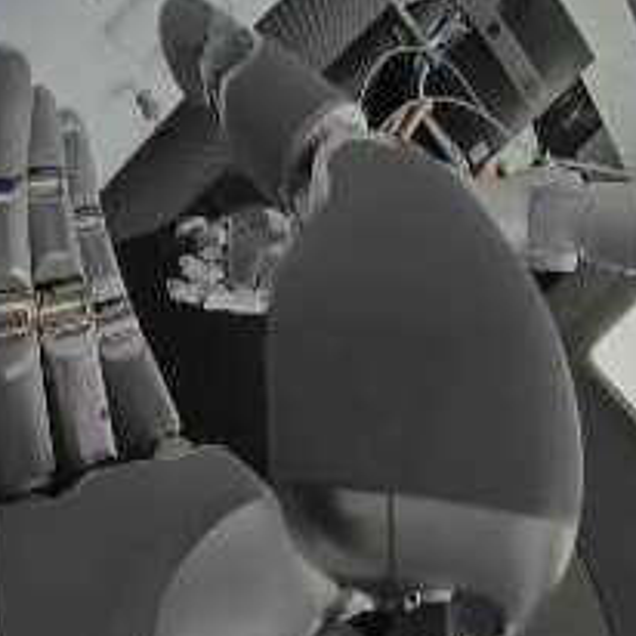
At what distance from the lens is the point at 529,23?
1.144 meters

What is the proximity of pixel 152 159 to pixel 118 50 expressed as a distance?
23.3 centimetres

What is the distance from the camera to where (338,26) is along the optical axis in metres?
0.544

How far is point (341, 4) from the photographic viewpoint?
1.559ft

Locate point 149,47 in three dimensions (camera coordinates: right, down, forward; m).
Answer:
(-0.108, -0.144, 0.234)

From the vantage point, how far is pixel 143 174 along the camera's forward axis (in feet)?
1.485

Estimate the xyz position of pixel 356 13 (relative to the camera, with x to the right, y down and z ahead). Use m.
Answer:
(0.077, -0.362, 0.568)

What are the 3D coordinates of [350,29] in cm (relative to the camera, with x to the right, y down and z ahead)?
(7.0, -36.3, 60.7)

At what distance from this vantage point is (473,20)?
1126 millimetres

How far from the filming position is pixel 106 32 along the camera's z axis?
187 mm

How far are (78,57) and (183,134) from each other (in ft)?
0.848

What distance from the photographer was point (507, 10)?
1.161 metres

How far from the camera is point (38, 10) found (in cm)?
13.4

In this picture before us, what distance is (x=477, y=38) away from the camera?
118.5cm
